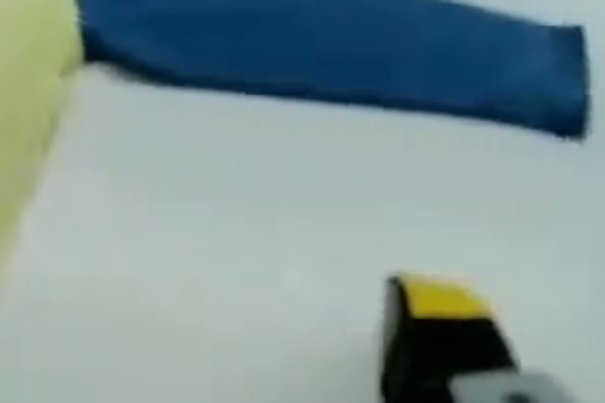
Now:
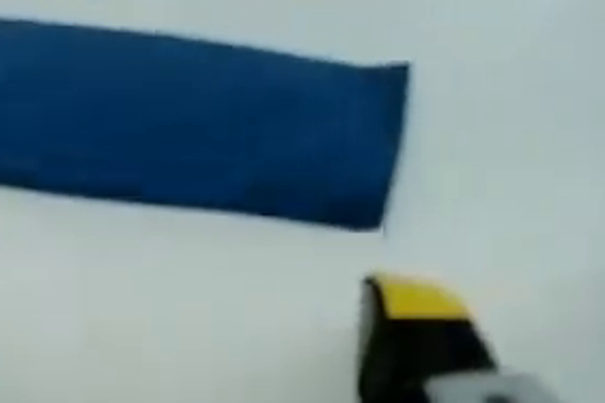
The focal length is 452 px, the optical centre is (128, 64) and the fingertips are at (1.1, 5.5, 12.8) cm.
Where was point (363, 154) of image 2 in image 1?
[561, 89]
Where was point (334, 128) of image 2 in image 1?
[532, 71]
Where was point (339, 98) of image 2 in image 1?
[531, 48]
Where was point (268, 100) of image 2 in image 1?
[483, 43]
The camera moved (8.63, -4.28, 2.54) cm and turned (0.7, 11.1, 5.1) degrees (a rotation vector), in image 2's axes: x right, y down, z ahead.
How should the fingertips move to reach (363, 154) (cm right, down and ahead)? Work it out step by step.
Match in image 1: (561, 89)
Lens distortion: too large to triangulate
Depth ≈ 16.1 cm
Right of the camera ≈ 9.4 cm
Down from the camera ≈ 3.6 cm
Offset = (right, down, depth) - fingertips = (9.4, 3.6, 16.1) - (1.1, 5.5, 12.8) = (8.3, -1.9, 3.3) cm
Between the fingers? no
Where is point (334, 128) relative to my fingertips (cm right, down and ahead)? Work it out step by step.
Match in image 1: (532, 71)
Lens distortion: too large to triangulate
Depth ≈ 17.6 cm
Right of the camera ≈ 8.7 cm
Down from the camera ≈ 2.7 cm
Offset = (right, down, depth) - fingertips = (8.7, 2.7, 17.6) - (1.1, 5.5, 12.8) = (7.6, -2.8, 4.8) cm
Between the fingers? no
